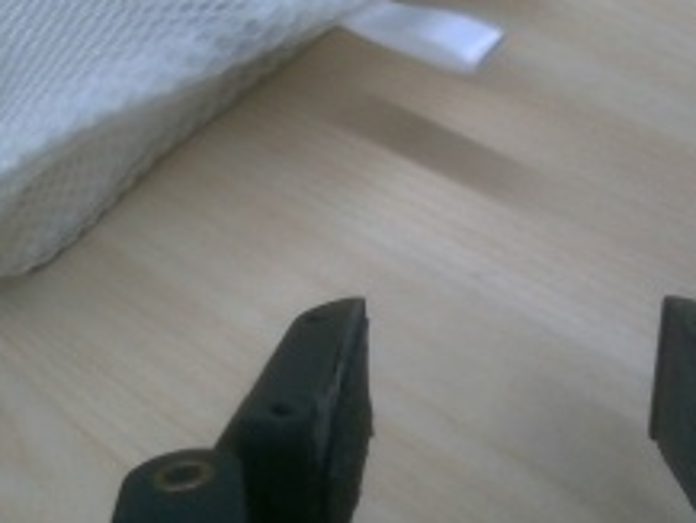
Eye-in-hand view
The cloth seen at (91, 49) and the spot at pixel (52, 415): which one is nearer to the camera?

The spot at pixel (52, 415).

